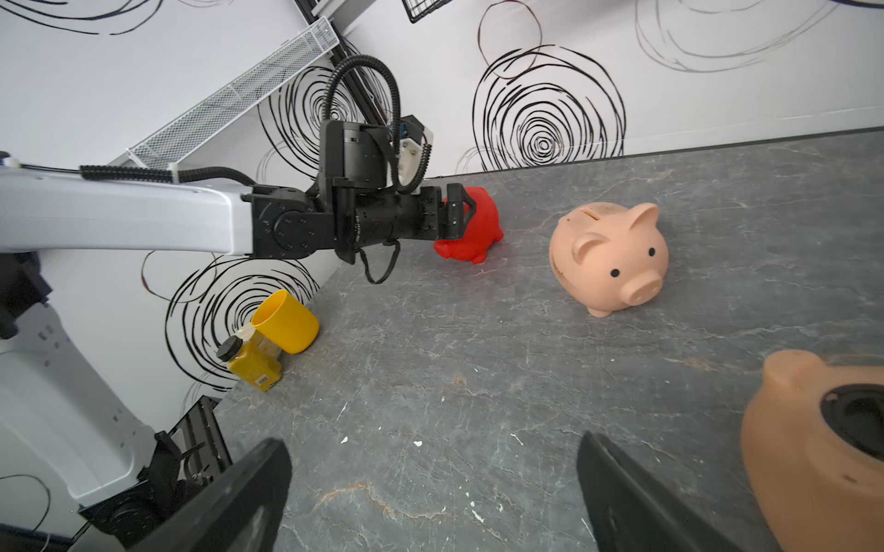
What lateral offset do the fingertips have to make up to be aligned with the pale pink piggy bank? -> Right by 15.9 cm.
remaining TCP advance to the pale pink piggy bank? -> 20.7 cm.
